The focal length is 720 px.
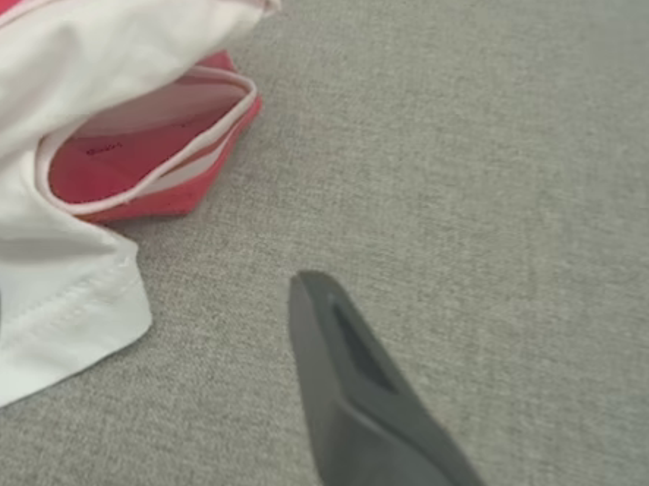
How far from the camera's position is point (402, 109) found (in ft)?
0.756

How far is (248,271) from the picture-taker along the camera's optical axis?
17.9cm

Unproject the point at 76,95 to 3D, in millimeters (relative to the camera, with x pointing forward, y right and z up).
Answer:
(130, -46, 27)

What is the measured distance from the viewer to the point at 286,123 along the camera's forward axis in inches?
8.46

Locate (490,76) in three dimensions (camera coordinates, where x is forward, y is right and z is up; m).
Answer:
(0.249, 0.051, 0.053)

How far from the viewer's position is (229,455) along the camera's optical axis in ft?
0.500

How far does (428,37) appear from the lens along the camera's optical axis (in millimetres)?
260

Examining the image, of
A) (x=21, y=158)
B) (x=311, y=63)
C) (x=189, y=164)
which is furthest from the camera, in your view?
(x=311, y=63)

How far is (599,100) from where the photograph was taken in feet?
0.825

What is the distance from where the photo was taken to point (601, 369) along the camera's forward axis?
0.605 ft

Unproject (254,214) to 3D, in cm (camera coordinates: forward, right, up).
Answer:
(19.1, -1.8, 0.7)

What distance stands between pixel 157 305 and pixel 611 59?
18.3 centimetres

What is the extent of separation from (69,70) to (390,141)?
0.111 meters

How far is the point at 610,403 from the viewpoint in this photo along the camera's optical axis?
18.0 centimetres

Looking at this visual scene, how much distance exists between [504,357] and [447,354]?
13 millimetres

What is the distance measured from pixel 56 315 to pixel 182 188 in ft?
0.160

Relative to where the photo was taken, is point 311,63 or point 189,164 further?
point 311,63

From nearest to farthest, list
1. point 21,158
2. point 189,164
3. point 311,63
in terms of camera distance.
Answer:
point 21,158 < point 189,164 < point 311,63

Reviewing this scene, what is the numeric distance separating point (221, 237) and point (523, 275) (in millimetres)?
73

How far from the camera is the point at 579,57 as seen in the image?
0.267 m

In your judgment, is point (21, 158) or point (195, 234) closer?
point (21, 158)
